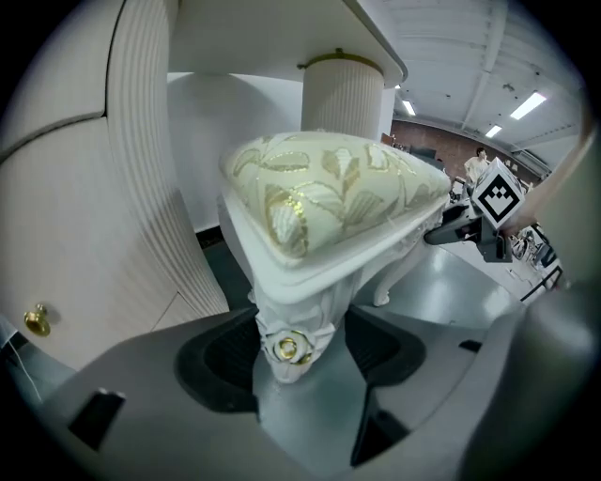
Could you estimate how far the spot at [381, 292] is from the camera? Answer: It's 38.0 cm away.
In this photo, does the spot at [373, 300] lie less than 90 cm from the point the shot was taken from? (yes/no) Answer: yes
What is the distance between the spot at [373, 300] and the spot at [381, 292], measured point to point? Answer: approx 5.9 cm
